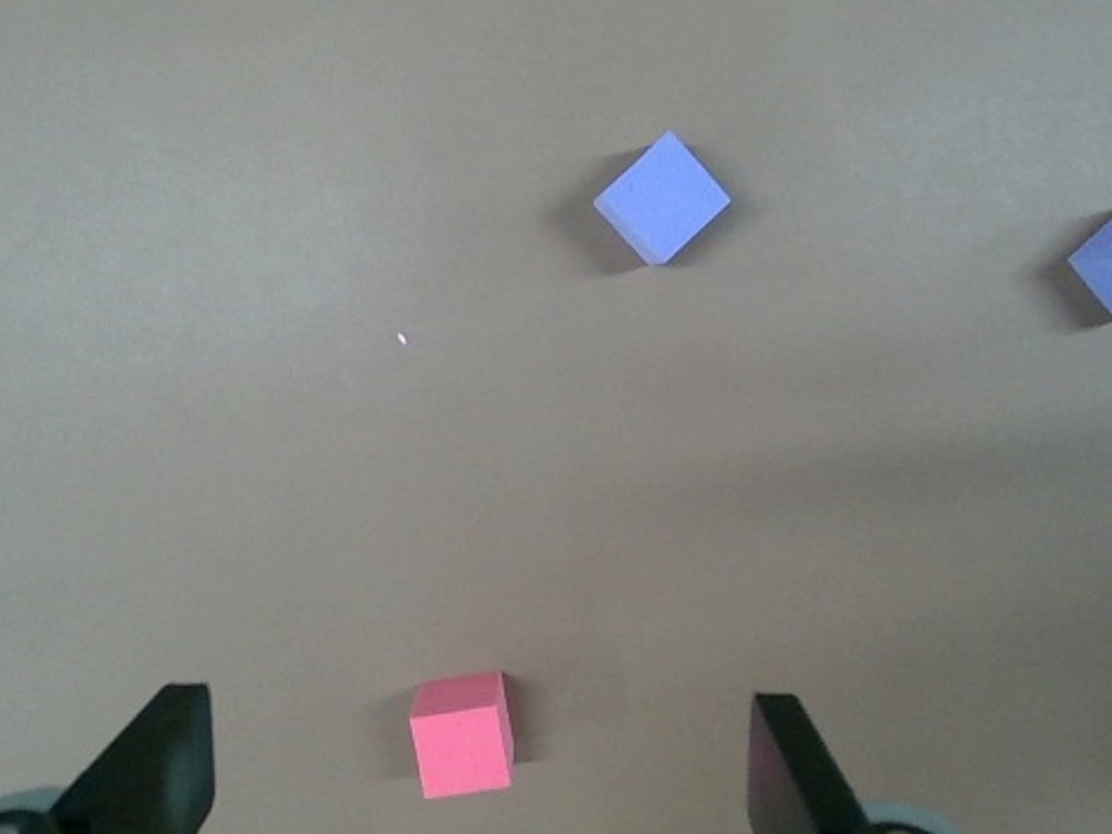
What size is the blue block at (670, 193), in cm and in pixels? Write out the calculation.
Real size ≈ 6.6 cm
Opposite edges: (623, 237), (701, 165)
Apparent size = √((701 − 623)² + (237 − 165)²) = 106 px
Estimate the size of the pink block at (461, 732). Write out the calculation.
Real size ≈ 7.7 cm
Opposite edges: (454, 680), (470, 791)
Apparent size = √((470 − 454)² + (791 − 680)²) = 112 px
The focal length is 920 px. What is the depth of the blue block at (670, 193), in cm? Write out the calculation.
Depth = focal length × real size / apparent size = 920 × 6.6 / 106 = 57.3 cm
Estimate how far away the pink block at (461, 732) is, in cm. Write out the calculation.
Depth = focal length × real size / apparent size = 920 × 7.7 / 112 = 63.2 cm
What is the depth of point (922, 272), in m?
0.646
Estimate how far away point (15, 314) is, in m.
0.640
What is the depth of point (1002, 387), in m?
0.656
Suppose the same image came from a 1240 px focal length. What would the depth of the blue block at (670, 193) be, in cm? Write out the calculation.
Depth = focal length × real size / apparent size = 1240 × 6.6 / 106 = 77.2 cm
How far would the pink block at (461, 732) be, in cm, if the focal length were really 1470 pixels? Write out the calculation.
Depth = focal length × real size / apparent size = 1470 × 7.7 / 112 = 101.1 cm
